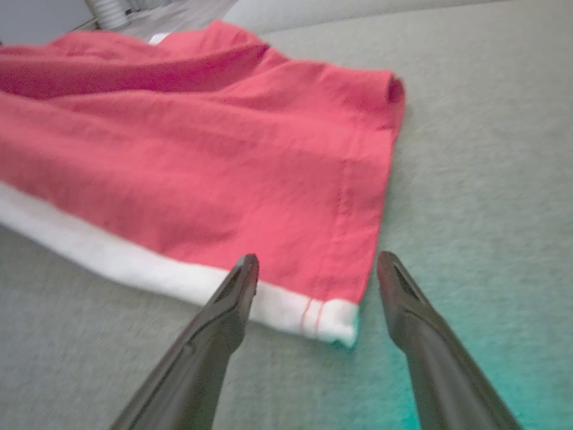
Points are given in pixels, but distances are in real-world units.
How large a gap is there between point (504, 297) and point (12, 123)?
0.24 metres

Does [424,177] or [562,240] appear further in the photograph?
[424,177]

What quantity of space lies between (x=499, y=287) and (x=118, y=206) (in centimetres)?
16.1

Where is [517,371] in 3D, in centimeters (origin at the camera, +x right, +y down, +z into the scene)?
(7.2, 4.9, 8.1)

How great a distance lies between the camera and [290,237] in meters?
0.12

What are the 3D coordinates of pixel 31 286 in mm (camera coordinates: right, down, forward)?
(-125, 35, 149)

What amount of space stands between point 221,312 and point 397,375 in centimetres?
6.0

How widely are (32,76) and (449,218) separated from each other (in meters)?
0.24

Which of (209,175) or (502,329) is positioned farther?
(209,175)

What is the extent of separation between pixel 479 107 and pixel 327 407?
0.546 ft

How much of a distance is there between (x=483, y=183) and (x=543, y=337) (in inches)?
2.64

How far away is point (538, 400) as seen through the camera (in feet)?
0.25

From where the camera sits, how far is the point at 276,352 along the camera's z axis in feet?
0.34

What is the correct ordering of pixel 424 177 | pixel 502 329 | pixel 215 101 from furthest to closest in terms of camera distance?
1. pixel 215 101
2. pixel 424 177
3. pixel 502 329

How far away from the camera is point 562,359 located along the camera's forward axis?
7.9cm

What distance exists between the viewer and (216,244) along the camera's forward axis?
0.13m

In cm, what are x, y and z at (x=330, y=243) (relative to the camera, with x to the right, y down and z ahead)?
(1.8, 1.1, 11.6)

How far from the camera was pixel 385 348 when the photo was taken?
0.10m

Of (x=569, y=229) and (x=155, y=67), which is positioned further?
(x=155, y=67)

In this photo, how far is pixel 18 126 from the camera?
163 mm

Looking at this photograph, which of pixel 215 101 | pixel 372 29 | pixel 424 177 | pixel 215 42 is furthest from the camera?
pixel 372 29

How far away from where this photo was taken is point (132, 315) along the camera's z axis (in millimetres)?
126

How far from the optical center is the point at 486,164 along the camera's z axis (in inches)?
5.10
